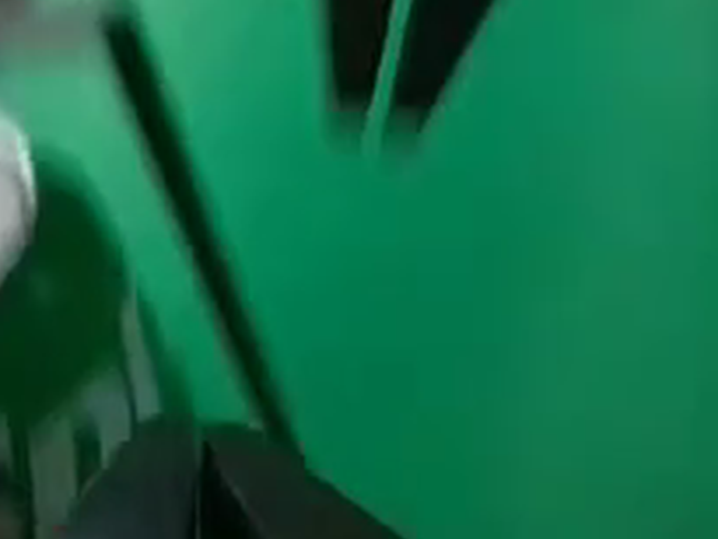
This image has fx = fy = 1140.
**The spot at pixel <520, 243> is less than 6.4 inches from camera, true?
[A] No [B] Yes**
A

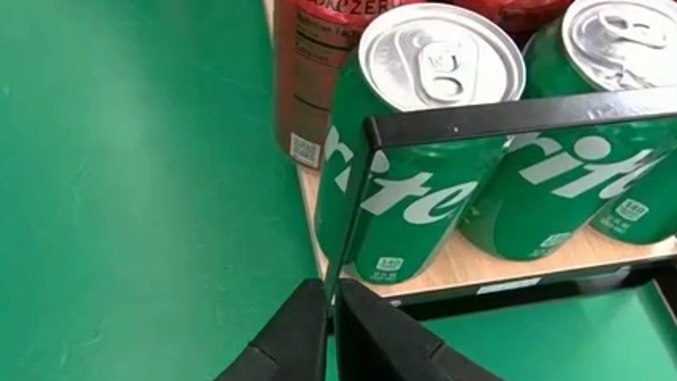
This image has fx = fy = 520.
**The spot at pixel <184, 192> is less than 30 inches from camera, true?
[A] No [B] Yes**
B

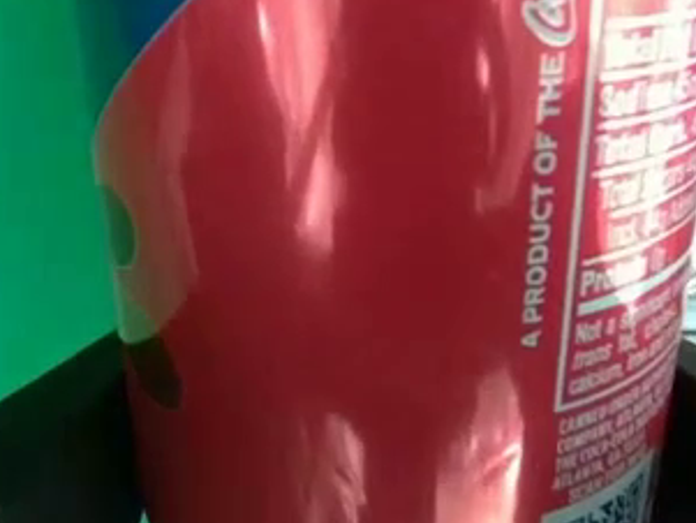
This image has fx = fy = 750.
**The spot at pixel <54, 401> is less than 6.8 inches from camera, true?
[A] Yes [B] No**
A

